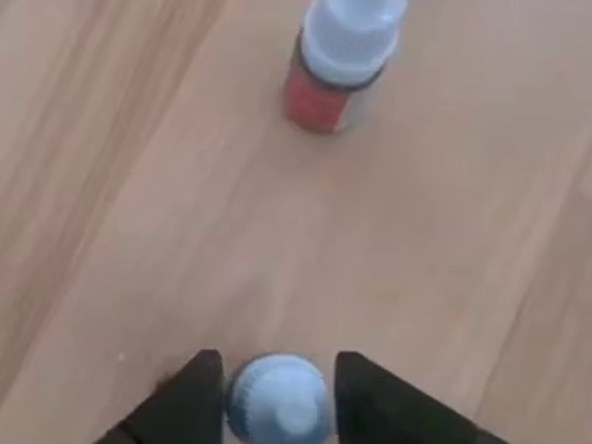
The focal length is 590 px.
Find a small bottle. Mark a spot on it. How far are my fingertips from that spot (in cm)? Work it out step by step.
Where the fingertips would meet: pixel (277, 394), depth ≈ 10.9 cm
Small bottle: pixel (345, 42), depth ≈ 10.6 cm
Forward = object depth - fingertip depth = 10.6 - 10.9 = -0.3 cm
Right of the fingertips ≈ 1.2 cm
Down from the fingertips ≈ -6.4 cm
Total distance = √(forward² + right² + down²) = √((-0.3)² + 1.2² + (-6.4)²) = 6.5 cm
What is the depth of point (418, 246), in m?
0.136
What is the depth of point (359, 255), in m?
0.136
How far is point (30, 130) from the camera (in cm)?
13.9
